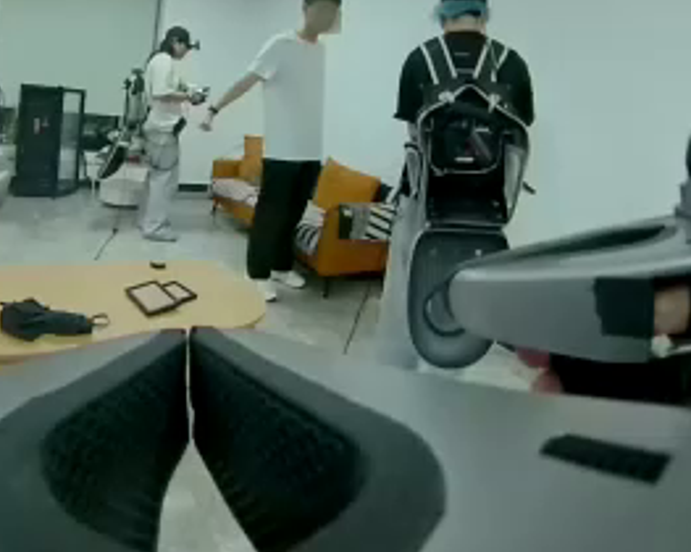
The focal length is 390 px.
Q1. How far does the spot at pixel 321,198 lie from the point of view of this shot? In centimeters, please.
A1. 278.4

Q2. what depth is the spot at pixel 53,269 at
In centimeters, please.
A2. 101.1

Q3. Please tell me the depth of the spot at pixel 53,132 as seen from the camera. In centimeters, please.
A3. 253.5

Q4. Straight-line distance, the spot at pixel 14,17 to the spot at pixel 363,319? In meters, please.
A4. 3.802

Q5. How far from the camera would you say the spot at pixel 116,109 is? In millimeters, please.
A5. 3207

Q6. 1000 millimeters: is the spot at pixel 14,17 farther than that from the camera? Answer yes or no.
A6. Yes.

